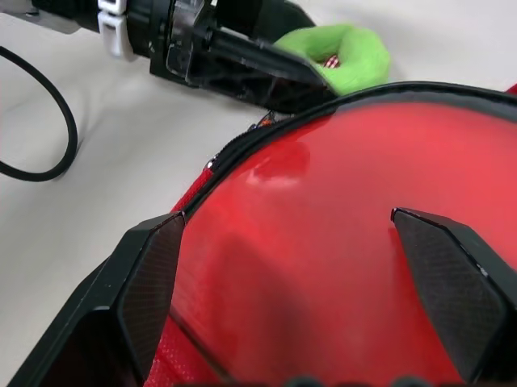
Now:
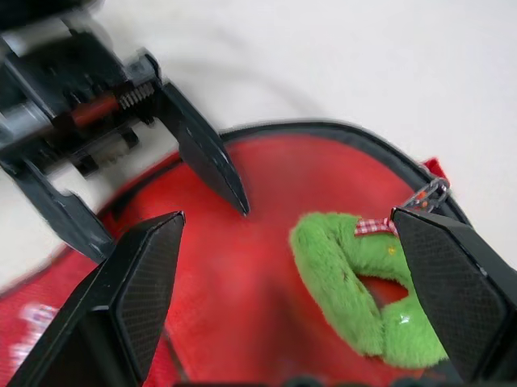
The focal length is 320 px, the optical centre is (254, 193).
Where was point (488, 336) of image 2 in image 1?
on the gripper
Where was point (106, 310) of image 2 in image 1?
on the gripper
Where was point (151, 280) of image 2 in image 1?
on the gripper
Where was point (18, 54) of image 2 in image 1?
out of view
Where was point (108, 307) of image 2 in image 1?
on the gripper
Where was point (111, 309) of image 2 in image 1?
on the gripper
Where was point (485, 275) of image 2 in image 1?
on the gripper
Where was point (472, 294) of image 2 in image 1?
on the gripper
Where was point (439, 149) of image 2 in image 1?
out of view
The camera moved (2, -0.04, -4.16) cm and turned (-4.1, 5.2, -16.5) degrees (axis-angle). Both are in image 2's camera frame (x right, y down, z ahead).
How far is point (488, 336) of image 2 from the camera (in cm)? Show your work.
Match in image 1: it moves with the camera, so can't triangulate
Estimated depth ≈ 6.2 cm
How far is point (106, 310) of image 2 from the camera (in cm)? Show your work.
Match in image 1: it moves with the camera, so can't triangulate
Estimated depth ≈ 5.7 cm
